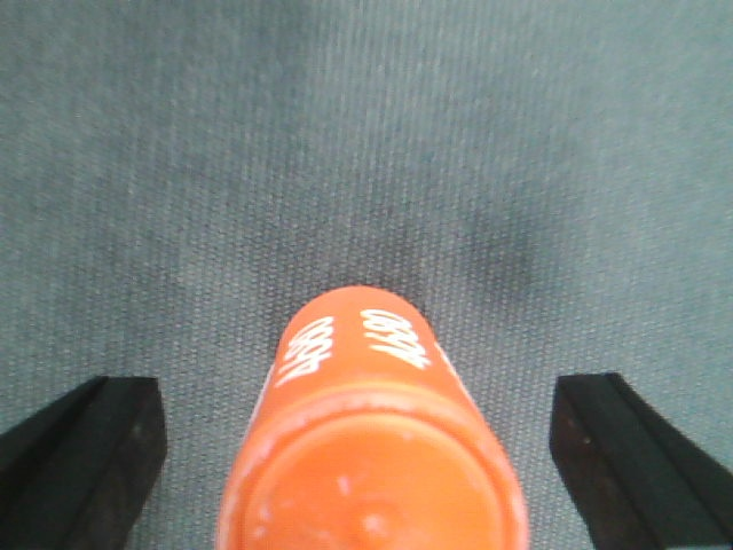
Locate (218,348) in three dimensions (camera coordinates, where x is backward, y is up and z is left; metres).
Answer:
(-0.171, -0.030, 0.041)

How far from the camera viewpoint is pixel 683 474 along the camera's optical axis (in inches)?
3.05

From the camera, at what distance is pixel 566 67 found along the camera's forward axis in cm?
16.5

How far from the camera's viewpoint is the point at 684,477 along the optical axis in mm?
77

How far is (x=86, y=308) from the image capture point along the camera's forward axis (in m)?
0.170

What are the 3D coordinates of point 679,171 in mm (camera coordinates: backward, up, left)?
(-169, 23, -96)

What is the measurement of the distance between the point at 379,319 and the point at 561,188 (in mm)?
80

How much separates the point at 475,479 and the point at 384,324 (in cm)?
4.2

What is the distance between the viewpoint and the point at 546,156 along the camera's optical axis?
0.169 m

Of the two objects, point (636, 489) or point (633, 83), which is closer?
point (636, 489)

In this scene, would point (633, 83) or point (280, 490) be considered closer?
point (280, 490)

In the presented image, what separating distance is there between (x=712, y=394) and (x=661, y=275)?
0.134 feet

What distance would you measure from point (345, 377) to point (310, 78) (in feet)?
0.348

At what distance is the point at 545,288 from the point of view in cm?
17.2

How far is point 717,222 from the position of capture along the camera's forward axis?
170 mm

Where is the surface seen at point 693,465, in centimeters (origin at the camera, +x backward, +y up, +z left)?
(-7.9, -3.0, -4.7)

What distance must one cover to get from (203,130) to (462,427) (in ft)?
0.394

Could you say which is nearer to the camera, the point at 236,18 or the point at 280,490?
the point at 280,490

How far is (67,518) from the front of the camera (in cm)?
7.1

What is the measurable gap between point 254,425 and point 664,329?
139 millimetres

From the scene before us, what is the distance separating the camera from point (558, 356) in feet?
0.571
